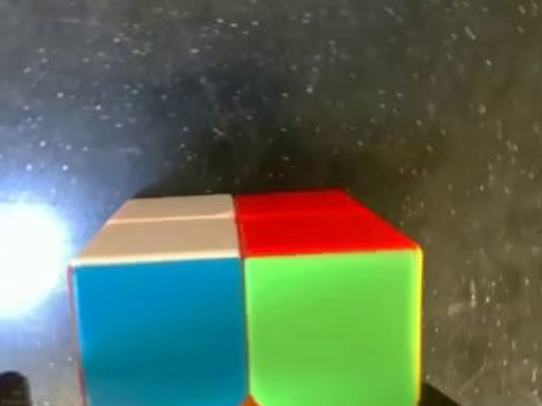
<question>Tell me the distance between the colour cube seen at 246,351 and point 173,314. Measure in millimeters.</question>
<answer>12 millimeters.</answer>
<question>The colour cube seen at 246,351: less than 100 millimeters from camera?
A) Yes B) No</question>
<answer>A) Yes</answer>
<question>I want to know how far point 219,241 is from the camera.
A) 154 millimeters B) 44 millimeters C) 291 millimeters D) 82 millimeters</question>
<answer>D) 82 millimeters</answer>
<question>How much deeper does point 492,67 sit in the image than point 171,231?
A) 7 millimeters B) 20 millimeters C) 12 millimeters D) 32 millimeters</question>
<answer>D) 32 millimeters</answer>
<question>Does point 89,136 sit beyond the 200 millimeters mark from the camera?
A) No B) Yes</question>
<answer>A) No</answer>
